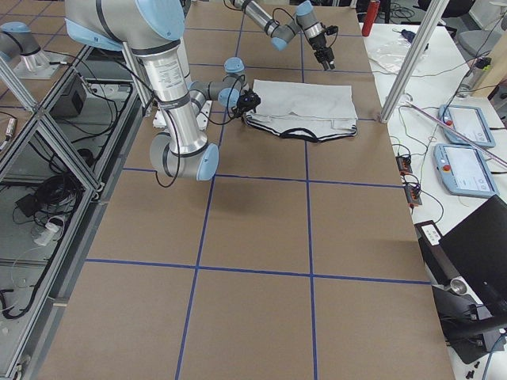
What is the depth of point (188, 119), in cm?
79.8
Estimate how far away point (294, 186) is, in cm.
122.4
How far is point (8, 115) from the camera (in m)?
1.497
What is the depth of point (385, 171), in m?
1.267
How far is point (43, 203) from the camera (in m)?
1.978
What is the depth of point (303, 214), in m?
1.149
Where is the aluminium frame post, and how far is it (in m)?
(435, 13), 1.015 m
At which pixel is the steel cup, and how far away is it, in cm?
(459, 285), 105.9 cm
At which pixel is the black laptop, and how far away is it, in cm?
(477, 247), 87.1 cm
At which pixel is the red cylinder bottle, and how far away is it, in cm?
(371, 13), 198.2 cm
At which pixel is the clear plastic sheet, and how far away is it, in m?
(391, 53), 1.971 m
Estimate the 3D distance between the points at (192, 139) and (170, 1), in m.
0.338
